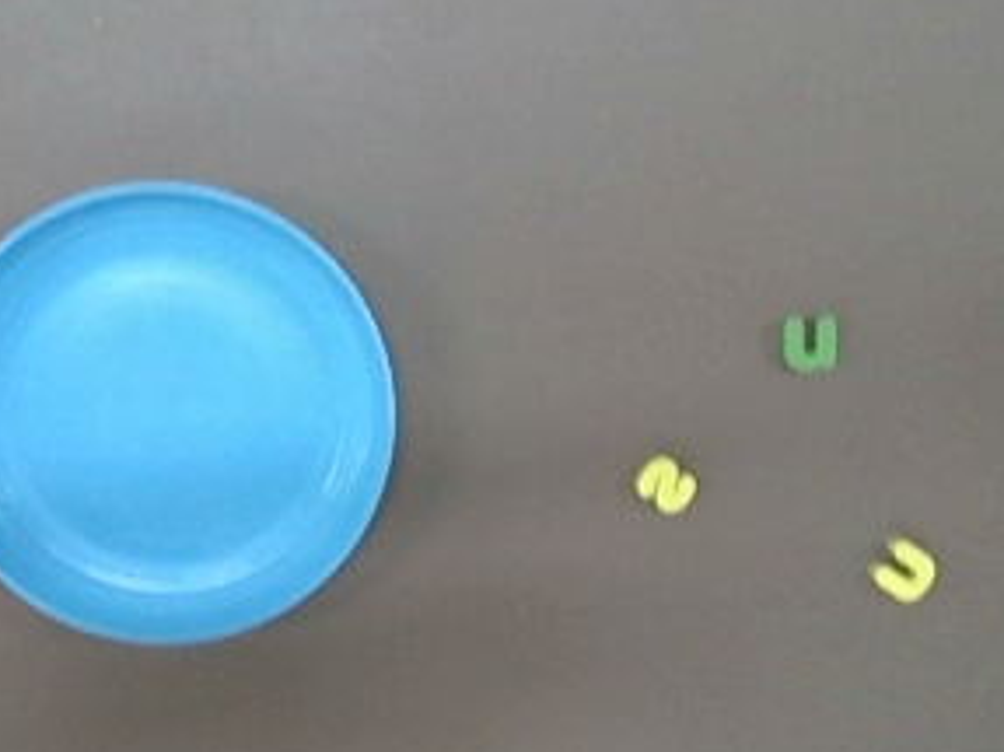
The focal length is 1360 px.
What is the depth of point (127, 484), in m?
0.597
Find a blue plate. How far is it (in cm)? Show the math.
Pixel: (162, 414)
Edges: (162, 183), (162, 645)
Apparent size = 645 − 183 = 462 px
Actual size ≈ 19.9 cm
Depth = focal length × actual size / apparent size = 1360 × 19.9 / 462 = 58.6 cm
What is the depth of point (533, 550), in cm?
61.4
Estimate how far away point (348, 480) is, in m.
0.588
